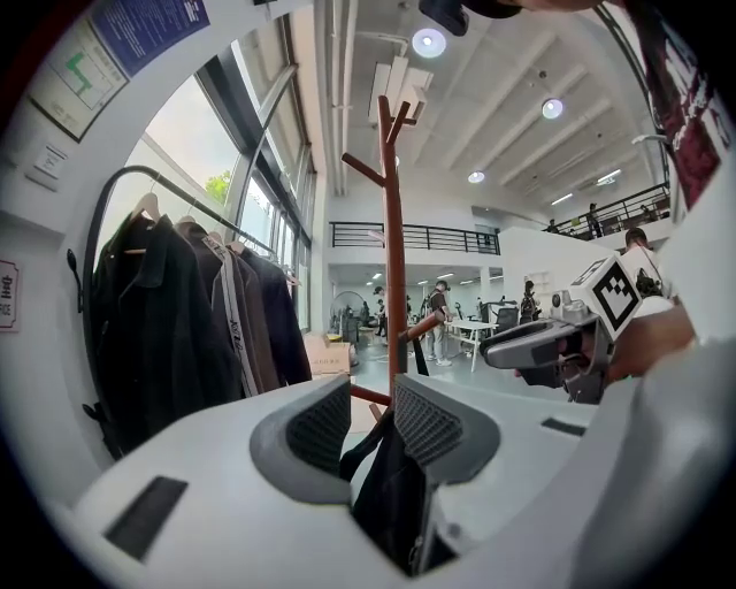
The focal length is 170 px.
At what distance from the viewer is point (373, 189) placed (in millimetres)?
4898

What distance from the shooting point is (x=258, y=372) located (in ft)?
1.247

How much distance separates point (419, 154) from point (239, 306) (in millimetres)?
5749

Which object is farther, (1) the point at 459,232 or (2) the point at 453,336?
(1) the point at 459,232

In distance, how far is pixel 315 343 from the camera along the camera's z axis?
2.632 metres

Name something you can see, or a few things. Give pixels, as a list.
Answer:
- bag (385,494)

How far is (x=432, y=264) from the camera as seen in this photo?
5.117m

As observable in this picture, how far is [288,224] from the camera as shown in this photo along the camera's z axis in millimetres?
2320

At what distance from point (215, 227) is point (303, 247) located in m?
2.987

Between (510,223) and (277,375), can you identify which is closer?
(277,375)

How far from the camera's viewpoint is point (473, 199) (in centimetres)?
510.5

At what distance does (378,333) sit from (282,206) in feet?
10.715

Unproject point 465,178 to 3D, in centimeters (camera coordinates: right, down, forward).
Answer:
(332.2, -400.4, 503.1)

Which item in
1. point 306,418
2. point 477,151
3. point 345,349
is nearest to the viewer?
point 306,418

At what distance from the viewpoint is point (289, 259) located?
2.495 meters

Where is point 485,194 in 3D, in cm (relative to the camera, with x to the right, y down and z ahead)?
(413.0, -350.4, 508.3)

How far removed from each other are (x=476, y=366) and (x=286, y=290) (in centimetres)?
321.6

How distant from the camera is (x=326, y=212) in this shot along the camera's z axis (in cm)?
398.7
